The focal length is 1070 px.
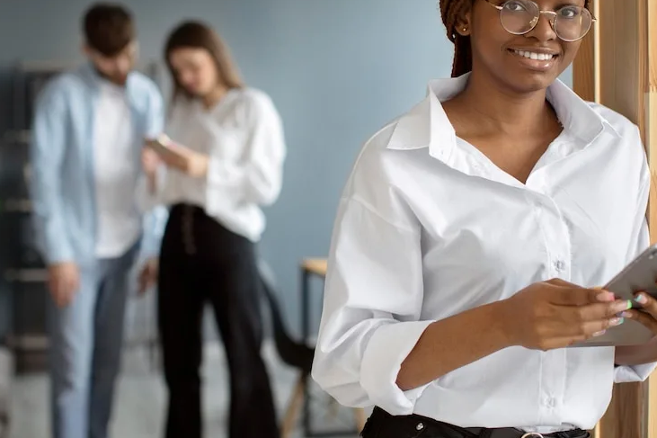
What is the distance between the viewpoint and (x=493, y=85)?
1529mm

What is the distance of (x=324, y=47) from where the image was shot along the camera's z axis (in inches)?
282

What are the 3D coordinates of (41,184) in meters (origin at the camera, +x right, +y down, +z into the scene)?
(-1.02, -0.12, 3.83)

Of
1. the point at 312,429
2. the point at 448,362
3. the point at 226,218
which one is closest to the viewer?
the point at 448,362

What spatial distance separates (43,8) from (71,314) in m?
3.41

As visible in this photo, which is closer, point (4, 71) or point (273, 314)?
point (273, 314)

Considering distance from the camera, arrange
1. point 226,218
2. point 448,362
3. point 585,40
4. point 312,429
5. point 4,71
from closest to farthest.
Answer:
point 448,362 < point 585,40 < point 226,218 < point 312,429 < point 4,71

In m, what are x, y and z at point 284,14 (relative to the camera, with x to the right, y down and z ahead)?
(-0.29, -1.36, 7.11)

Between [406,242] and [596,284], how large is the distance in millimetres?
284

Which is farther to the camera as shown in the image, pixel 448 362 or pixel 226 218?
pixel 226 218

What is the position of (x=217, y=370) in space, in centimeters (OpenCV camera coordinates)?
(-69, 93, 666)

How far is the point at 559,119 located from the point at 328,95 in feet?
18.5

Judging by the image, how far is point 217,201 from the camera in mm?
3735

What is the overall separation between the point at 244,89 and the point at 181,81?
23 centimetres

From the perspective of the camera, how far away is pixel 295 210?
719 centimetres

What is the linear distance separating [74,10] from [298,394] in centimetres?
337

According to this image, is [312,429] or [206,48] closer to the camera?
[206,48]

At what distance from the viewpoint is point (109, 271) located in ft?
13.1

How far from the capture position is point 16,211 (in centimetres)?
673

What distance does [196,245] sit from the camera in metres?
3.76

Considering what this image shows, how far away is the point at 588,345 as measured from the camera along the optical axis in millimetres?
1470

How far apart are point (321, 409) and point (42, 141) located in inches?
88.5

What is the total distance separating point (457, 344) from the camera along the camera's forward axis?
4.43 ft
